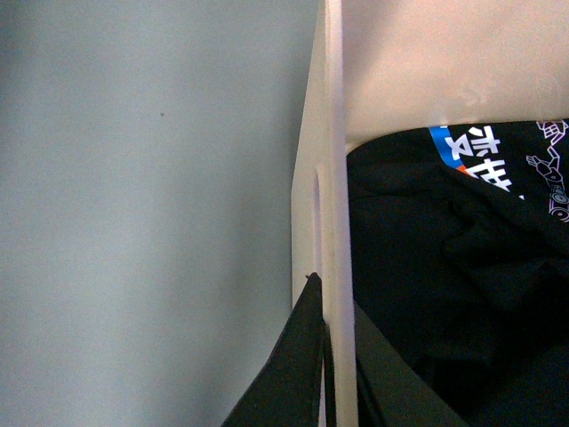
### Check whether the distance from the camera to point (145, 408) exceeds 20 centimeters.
yep

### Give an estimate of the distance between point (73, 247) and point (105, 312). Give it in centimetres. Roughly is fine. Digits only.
6

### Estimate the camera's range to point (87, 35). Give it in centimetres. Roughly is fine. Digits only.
32

